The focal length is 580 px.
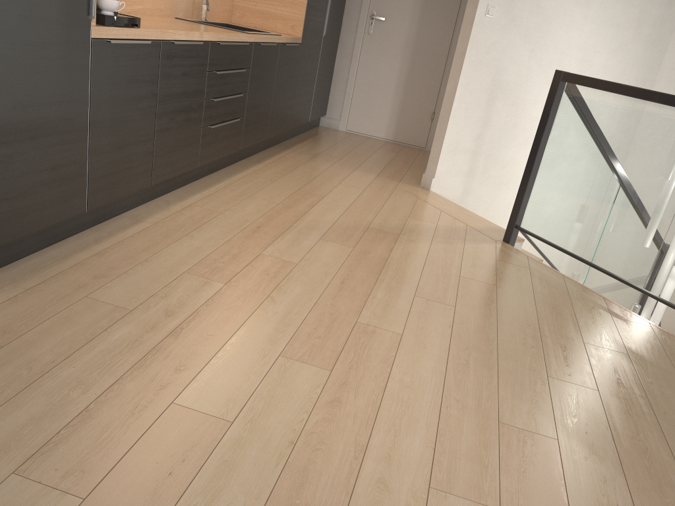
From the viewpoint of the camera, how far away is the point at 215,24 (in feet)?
13.5

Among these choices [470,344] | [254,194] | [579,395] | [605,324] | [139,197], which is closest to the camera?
[579,395]

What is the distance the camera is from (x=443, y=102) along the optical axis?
4157 mm

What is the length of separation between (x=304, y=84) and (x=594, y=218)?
2.81 meters

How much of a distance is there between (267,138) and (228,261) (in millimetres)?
2069

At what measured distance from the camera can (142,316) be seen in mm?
1981

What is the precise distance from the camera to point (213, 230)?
9.25 feet

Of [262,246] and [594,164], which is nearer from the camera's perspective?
[262,246]

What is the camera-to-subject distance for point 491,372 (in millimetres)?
2062

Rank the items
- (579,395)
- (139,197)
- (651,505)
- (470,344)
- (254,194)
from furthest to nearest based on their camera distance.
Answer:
(254,194) → (139,197) → (470,344) → (579,395) → (651,505)

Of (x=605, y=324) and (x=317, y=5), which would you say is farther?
(x=317, y=5)

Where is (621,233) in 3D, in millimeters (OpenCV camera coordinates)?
(1404, -96, 2893)

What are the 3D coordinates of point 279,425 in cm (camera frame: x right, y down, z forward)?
(-16, 47, 159)

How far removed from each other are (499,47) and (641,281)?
205 centimetres

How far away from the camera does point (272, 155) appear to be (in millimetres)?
4434

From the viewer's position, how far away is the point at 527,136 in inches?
181

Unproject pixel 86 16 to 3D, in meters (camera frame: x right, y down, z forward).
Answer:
(-0.91, -0.86, 2.13)

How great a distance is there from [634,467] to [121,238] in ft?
6.88

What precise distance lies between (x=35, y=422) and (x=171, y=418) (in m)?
0.32

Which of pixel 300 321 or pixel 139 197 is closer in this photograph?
pixel 300 321

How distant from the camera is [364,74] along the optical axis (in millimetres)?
5722

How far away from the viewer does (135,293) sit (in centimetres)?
212

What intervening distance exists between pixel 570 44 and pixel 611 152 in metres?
1.89
